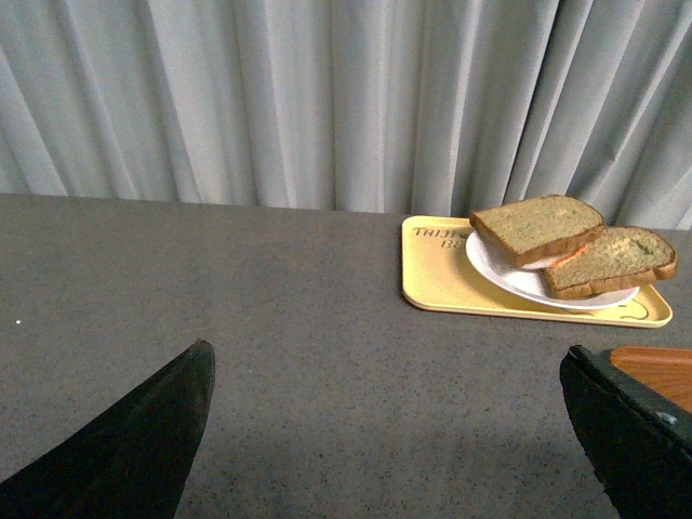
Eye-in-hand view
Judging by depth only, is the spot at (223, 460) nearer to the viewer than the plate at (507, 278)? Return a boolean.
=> true
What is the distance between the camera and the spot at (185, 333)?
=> approximately 46.4 centimetres
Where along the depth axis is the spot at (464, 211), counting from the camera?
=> approximately 74.8 centimetres
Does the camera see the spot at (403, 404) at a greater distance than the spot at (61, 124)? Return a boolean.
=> false
